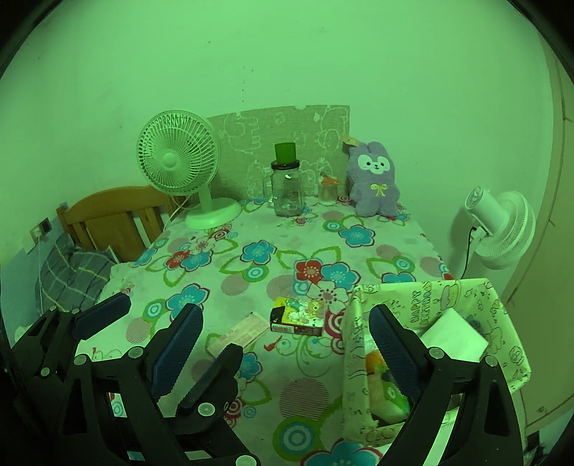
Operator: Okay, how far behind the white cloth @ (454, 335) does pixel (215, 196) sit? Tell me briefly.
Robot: Pixel (215, 196) is farther by 54.7 centimetres.
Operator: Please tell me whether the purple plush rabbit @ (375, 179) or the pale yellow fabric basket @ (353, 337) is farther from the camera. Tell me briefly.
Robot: That would be the purple plush rabbit.
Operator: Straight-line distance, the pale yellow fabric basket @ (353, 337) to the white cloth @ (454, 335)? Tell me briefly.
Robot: It's about 11.6 centimetres.
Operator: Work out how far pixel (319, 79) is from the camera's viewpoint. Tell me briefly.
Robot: The depth is 47.6 centimetres.
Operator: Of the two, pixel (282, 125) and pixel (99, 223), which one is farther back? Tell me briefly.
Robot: It's pixel (99, 223).
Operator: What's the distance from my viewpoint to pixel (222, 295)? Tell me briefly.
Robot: Roughly 36.1 centimetres from the viewpoint.
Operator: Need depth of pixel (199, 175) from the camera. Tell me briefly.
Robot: Close to 45.7 centimetres.
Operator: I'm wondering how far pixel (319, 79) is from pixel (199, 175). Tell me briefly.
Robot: That's roughly 41.6 centimetres.
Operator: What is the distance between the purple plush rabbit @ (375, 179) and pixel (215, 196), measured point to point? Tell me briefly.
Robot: About 50.6 centimetres.
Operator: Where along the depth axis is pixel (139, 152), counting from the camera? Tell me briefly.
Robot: I'd estimate 41.1 centimetres.
